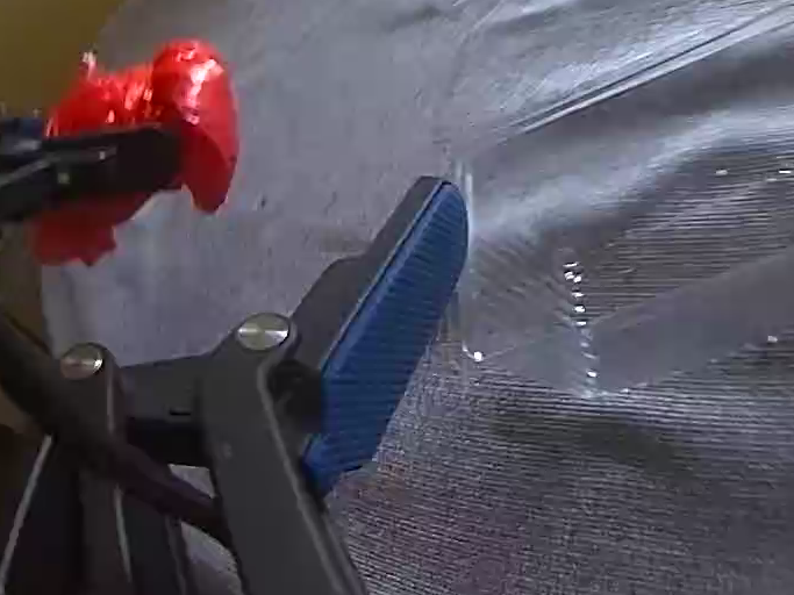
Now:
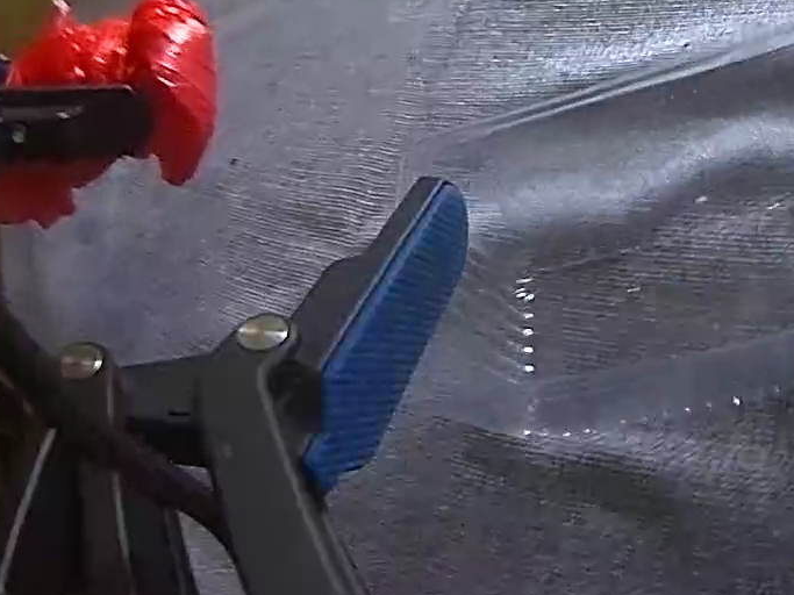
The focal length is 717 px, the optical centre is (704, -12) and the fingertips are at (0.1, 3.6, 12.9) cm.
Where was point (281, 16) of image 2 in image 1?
[292, 66]
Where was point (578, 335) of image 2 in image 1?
[586, 312]
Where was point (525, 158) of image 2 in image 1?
[526, 167]
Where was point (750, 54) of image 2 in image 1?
[716, 52]
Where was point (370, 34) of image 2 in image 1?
[378, 74]
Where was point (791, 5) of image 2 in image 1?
[753, 10]
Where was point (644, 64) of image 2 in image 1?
[625, 71]
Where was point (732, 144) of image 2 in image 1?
[707, 137]
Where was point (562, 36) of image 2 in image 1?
[552, 58]
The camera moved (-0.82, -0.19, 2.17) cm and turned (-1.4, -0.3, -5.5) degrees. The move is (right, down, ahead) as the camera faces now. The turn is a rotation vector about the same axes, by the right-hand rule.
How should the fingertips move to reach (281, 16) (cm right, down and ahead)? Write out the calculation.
Match in image 1: (292, 66)
Lens distortion: too large to triangulate
Depth by eye ≈ 25.7 cm
Right of the camera ≈ -17.3 cm
Down from the camera ≈ 1.2 cm
Offset = (right, down, depth) - fingertips = (-17.3, 1.2, 25.7) - (0.1, 3.6, 12.9) = (-17.4, -2.4, 12.8) cm
Between the fingers? no
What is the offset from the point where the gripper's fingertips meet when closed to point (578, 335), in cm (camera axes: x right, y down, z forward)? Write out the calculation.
Match in image 1: (586, 312)
Lens distortion: significant, but it mostly cancels in the depth
With the camera's turn undone = (586, 312) rotated by (1.4, 0.3, 5.5) degrees = (562, 278)
Disparity in y = 278 - 335 = -57 px
Pixels from centre = 278 - (-12) = 290 px
Depth = (focal length * move down - pixels from centre * move ahead) / disparity = (717 * (-0.19) - 290 * 2.17) / (-57) = (-136.23 - 629.3) / (-57) = -765.53 / (-57) = 13.4 cm
Right of the camera ≈ -2.6 cm
Down from the camera ≈ 7.2 cm
Offset = (right, down, depth) - fingertips = (-2.6, 7.2, 13.4) - (0.1, 3.6, 12.9) = (-2.7, 3.6, 0.5) cm
Between the fingers? no
